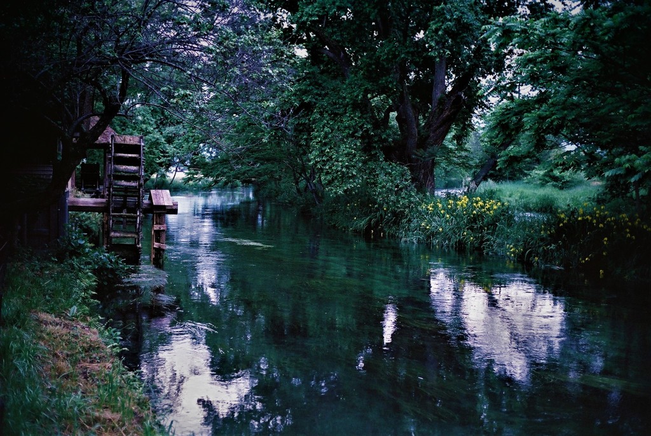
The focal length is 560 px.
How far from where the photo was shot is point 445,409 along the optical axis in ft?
19.0

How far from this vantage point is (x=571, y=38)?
9461mm

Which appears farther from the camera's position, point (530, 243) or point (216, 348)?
point (530, 243)

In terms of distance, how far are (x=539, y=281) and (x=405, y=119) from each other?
10371mm

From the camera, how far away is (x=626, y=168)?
9680 millimetres

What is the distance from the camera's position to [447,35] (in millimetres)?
17422

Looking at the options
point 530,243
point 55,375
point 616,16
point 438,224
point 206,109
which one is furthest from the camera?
point 438,224

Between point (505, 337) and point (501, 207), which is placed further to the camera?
point (501, 207)

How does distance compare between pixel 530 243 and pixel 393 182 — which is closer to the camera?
pixel 530 243

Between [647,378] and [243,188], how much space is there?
215 ft

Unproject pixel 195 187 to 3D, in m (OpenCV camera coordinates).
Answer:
(-13.80, -3.27, 59.03)

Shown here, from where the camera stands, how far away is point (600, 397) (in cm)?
620

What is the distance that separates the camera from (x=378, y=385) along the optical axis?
6434 mm

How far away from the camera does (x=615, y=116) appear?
1038 cm

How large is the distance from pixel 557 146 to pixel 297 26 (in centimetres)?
1218

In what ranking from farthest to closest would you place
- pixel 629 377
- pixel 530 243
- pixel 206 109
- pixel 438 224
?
pixel 438 224 > pixel 530 243 > pixel 206 109 > pixel 629 377

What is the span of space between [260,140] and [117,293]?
57.6 ft

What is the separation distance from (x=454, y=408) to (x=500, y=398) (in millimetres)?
629

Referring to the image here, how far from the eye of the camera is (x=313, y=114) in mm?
21922

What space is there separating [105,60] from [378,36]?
554 inches

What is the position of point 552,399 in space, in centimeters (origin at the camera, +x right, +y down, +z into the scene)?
(249, 199, 610)

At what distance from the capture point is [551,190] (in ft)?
102

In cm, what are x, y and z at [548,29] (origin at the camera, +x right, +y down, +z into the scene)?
(389, -329, 970)
